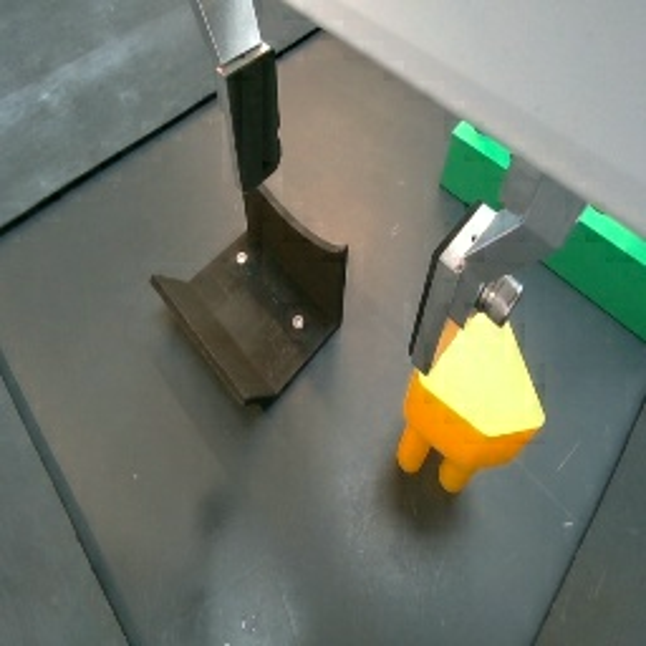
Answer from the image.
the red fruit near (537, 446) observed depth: Not visible.
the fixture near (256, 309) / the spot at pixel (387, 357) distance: 117 millimetres.
